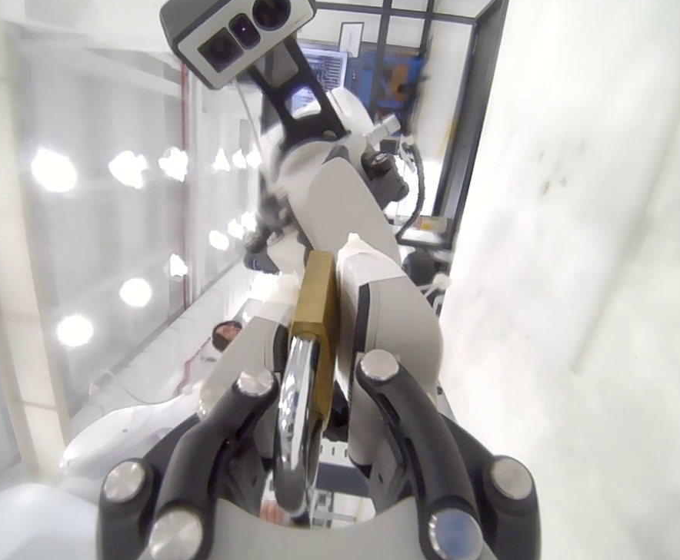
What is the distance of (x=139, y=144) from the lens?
4.414m

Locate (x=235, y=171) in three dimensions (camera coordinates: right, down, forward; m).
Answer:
(-1.666, -1.700, 5.732)

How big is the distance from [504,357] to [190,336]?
18.411ft

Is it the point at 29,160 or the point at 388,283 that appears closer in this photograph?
the point at 388,283

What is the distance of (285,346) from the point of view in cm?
9.5

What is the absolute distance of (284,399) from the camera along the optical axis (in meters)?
0.078

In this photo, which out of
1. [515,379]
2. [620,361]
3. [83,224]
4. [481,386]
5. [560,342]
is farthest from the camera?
[83,224]

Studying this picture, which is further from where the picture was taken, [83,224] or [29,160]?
[83,224]

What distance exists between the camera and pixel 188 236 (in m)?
5.472

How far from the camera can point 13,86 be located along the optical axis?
114.16 inches

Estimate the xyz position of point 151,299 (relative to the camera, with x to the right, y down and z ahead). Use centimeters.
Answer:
(-263.0, 27.2, 495.2)

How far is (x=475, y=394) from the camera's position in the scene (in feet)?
1.321

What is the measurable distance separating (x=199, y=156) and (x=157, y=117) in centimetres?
73.9

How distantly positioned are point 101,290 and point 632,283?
15.885ft

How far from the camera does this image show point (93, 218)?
3.878m

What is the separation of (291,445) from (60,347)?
14.978ft

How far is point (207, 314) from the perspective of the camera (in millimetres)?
5733

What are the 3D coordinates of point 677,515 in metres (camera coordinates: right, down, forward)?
(0.149, 0.103, 0.154)

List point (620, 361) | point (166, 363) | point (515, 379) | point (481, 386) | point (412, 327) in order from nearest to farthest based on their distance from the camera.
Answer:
point (412, 327)
point (620, 361)
point (515, 379)
point (481, 386)
point (166, 363)

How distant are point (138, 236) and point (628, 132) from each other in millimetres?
5192

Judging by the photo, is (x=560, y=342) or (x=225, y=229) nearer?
(x=560, y=342)

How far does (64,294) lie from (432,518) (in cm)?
452.0

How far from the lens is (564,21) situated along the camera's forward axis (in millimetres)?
312
